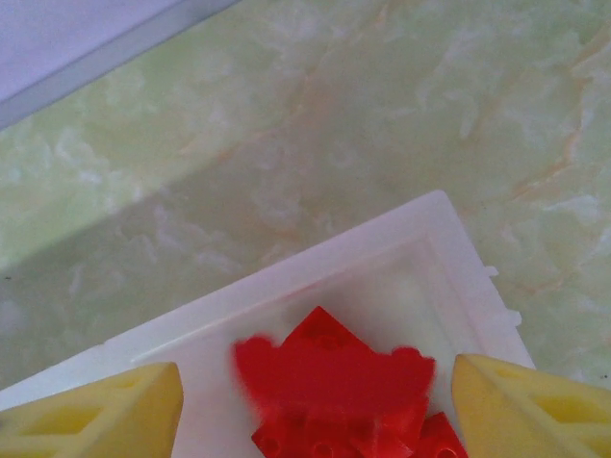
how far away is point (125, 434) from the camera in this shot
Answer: Roughly 2.7 inches.
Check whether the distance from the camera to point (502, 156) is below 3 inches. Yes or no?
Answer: No.
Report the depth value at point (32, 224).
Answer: Roughly 9.1 inches.
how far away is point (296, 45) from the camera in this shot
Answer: Roughly 8.2 inches.
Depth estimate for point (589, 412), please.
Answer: Roughly 2.6 inches.
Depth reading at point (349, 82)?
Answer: Roughly 7.9 inches.
